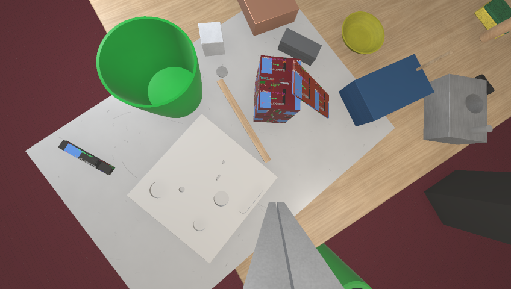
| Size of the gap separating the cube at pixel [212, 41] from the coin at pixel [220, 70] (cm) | 2.6 cm |
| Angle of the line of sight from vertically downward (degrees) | 8 deg |
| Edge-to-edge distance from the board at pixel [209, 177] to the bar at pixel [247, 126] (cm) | 0.6 cm |
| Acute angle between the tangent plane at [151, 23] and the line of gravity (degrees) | 3 deg |
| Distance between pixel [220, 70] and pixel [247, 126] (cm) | 13.5 cm |
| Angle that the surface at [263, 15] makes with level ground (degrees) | 0 deg |
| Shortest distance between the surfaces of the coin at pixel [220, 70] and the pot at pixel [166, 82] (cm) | 3.9 cm |
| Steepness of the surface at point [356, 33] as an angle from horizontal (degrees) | 0 deg |
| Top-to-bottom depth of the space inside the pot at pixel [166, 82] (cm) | 11.2 cm |
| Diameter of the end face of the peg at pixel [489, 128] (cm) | 1.5 cm |
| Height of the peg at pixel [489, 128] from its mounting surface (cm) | 2.3 cm |
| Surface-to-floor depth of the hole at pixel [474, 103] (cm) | 2.4 cm |
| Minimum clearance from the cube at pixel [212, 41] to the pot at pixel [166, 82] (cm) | 3.9 cm |
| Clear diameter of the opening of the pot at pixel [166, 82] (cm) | 12.9 cm |
